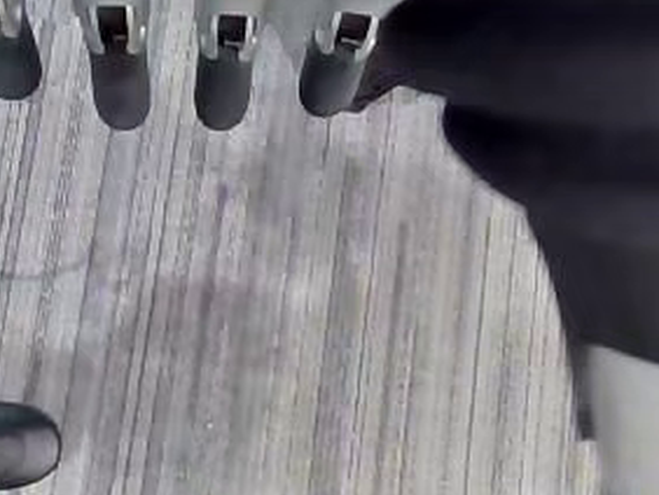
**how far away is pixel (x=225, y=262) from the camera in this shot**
63.1 cm or so.

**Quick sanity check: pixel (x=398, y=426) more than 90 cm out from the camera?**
no

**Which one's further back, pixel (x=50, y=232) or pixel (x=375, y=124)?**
Pixel (x=375, y=124) is the farther one.

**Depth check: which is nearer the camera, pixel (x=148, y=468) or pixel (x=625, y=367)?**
Pixel (x=625, y=367) is closer.

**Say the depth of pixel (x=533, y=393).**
73.2 cm or so.

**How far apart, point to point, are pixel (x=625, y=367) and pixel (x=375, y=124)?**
Around 61.4 cm.

